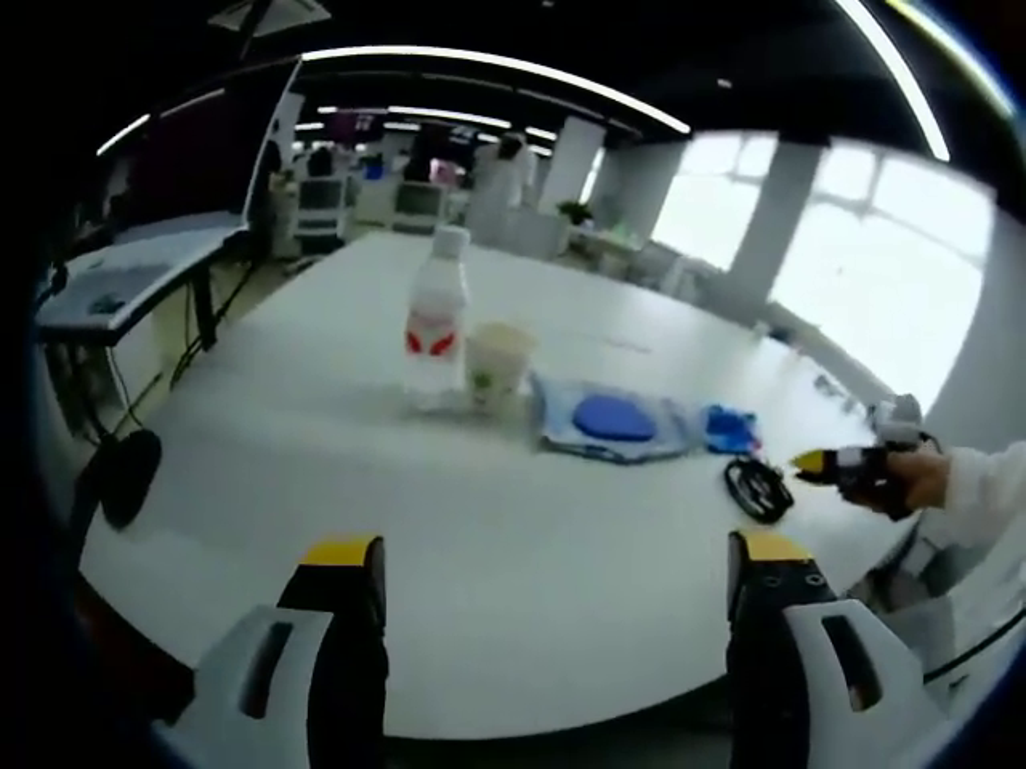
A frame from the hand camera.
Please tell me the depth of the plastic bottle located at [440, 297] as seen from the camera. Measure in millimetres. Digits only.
269
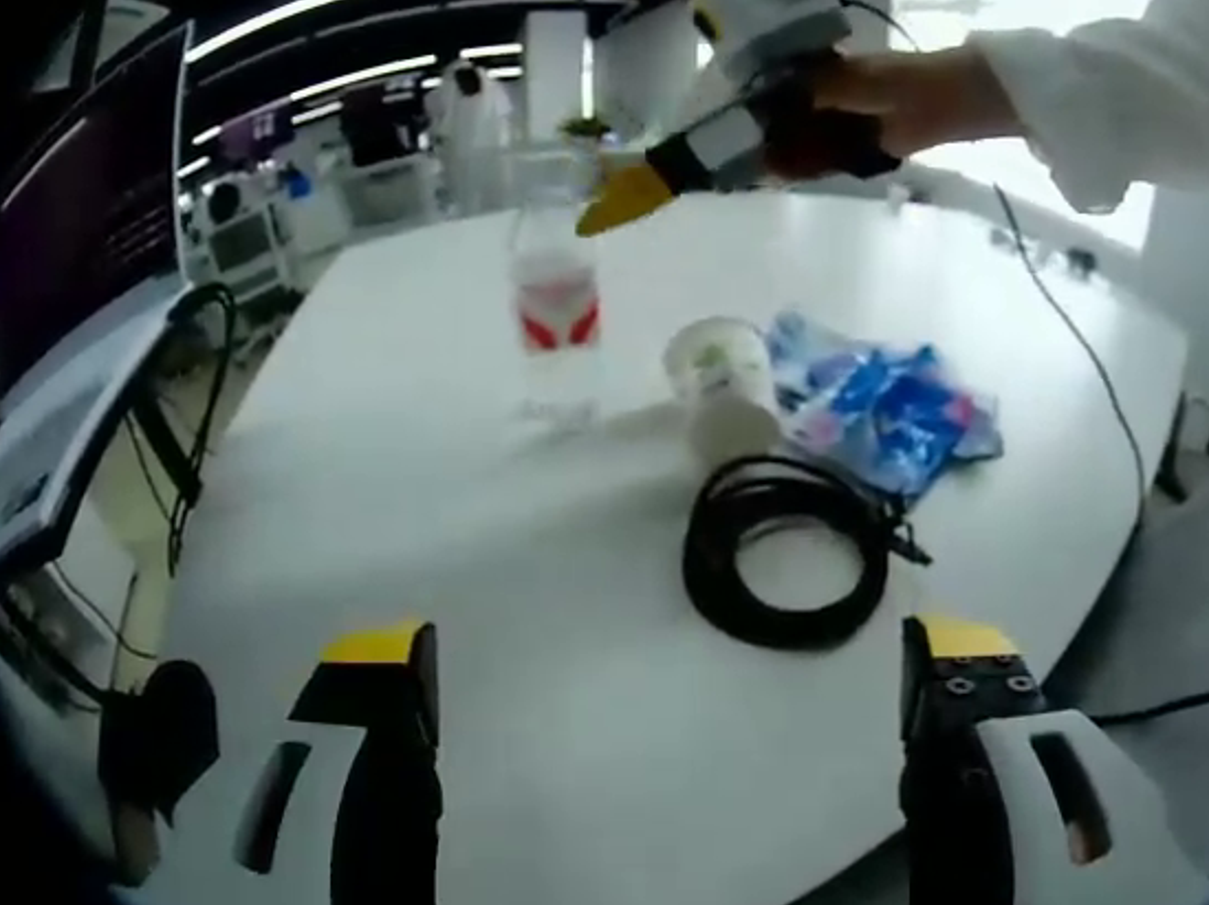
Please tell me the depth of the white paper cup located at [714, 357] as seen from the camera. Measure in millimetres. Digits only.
276
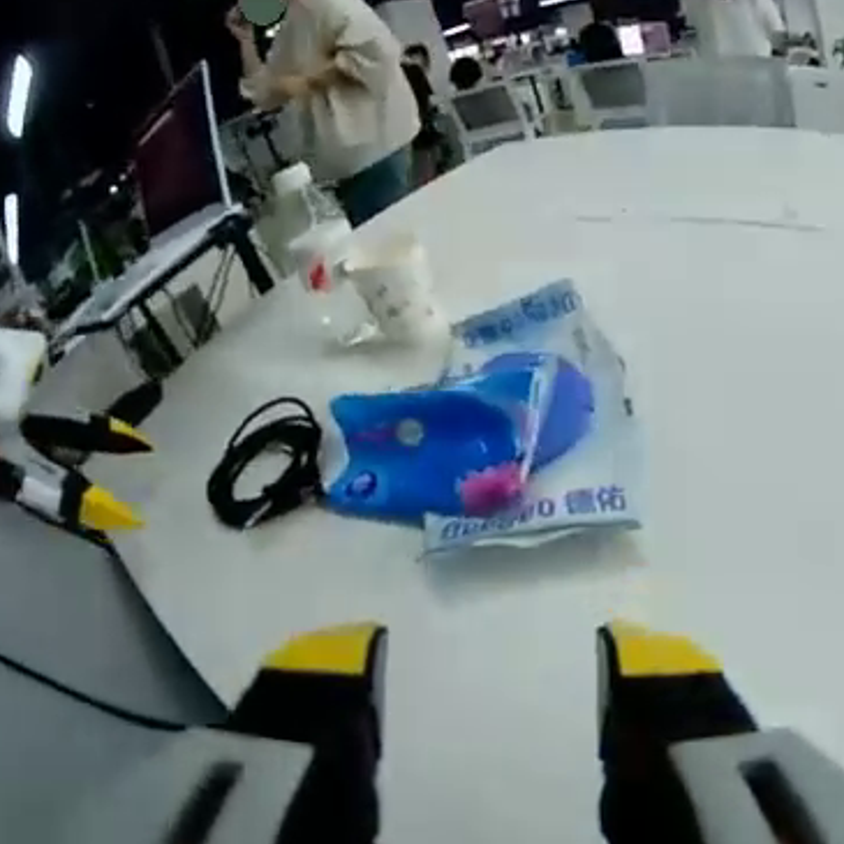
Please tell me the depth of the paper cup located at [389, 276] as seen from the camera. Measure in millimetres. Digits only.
370
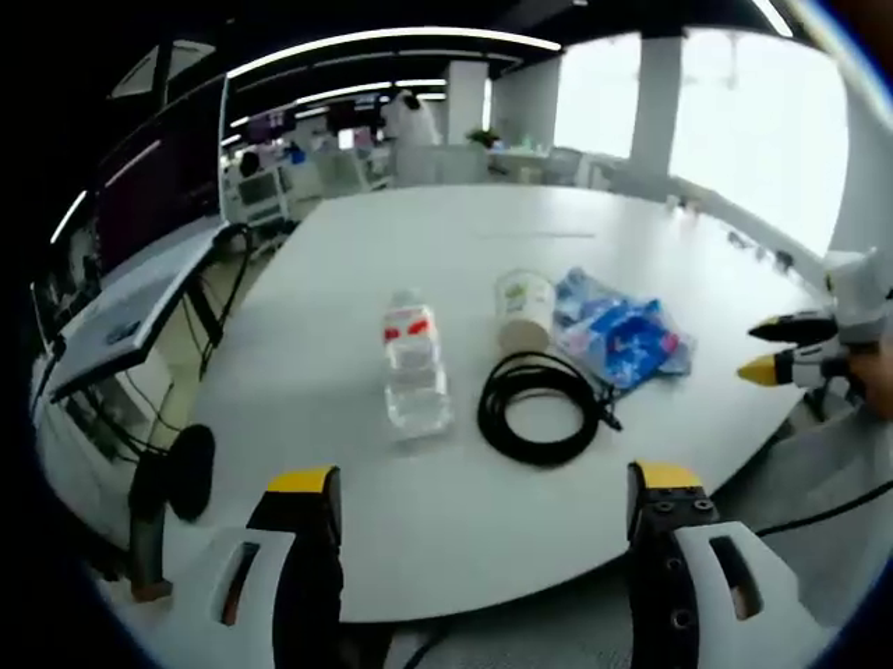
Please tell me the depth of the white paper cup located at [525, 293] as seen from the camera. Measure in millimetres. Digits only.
297
